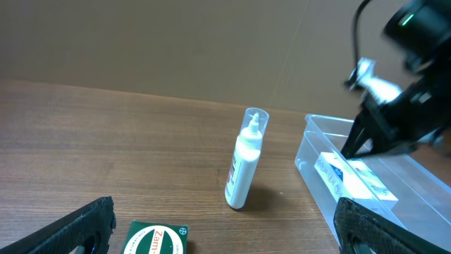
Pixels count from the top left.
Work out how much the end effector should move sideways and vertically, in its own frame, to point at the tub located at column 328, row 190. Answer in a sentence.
In the tool frame, pointing the fingers straight at the tub located at column 328, row 190 calls for a shift of 0.144 meters right and 0.150 meters down.
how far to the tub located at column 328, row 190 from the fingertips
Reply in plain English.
Straight-line range from the fingertips to the tub located at column 328, row 190: 0.274 meters.
